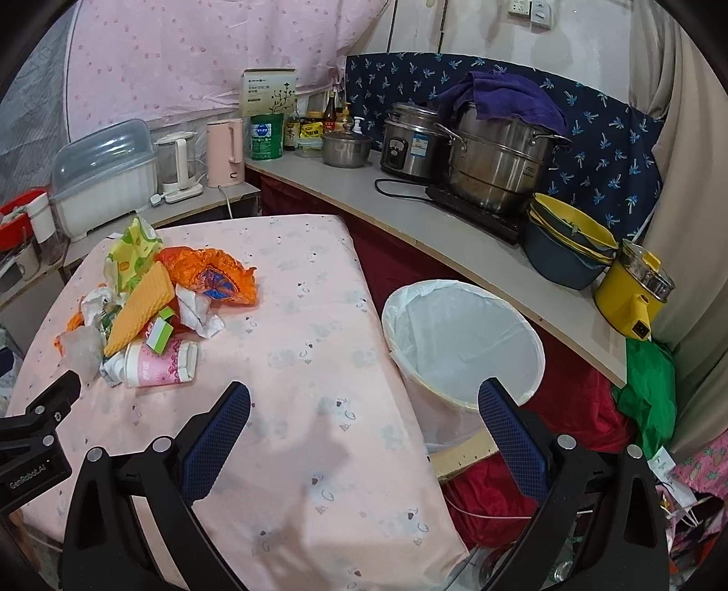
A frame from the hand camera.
Operator: From where the camera is, is the surface at 364,341 the more distant one compared to the surface at 150,164?
A) Yes
B) No
Robot: B
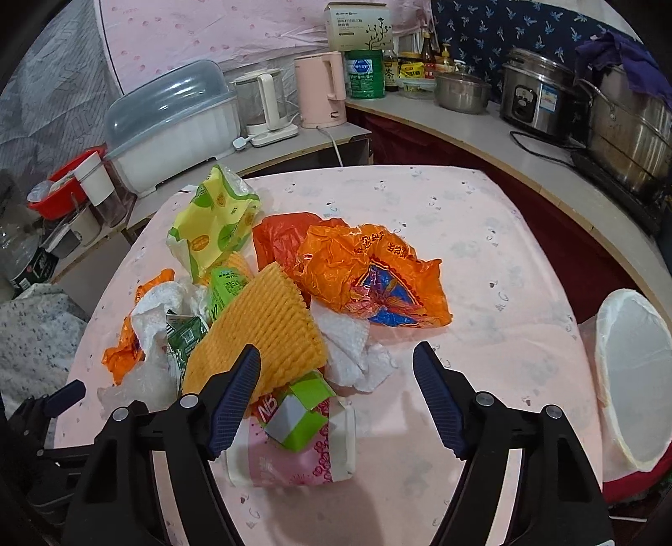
Operator: From where the camera is, is the surface at 446,410 the more distant one compared to the surface at 303,348?
A) No
B) Yes
Robot: A
